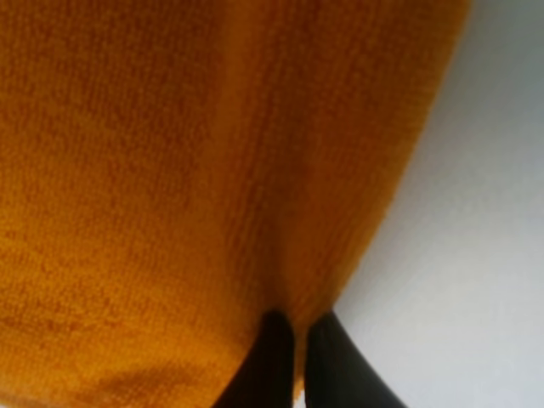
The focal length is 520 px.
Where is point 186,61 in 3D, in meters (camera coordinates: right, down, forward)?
(-0.016, -0.026, 0.096)

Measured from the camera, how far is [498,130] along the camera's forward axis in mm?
98

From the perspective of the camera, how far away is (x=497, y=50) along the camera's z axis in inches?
3.61

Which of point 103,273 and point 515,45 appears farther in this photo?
point 103,273

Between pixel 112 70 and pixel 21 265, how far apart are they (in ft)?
0.17

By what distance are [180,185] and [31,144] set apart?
0.101 feet

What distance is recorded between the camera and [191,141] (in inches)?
4.08

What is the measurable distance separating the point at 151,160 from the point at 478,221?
6.8 cm

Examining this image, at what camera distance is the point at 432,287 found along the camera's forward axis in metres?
0.12

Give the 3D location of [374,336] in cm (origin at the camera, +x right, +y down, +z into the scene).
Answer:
(2.5, 3.2, 12.5)

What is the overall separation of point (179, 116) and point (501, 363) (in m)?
0.09

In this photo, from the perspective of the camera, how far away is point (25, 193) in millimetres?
111

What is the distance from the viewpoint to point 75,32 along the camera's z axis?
9.4 cm

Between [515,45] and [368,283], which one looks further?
[368,283]

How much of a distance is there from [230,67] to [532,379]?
10.0 centimetres

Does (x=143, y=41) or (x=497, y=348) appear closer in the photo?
(x=143, y=41)

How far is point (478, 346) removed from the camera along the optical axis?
0.12 m

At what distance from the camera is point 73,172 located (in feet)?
0.35

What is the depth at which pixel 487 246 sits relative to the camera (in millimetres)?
109

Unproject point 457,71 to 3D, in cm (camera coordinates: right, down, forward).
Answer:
(3.4, -2.4, 9.5)
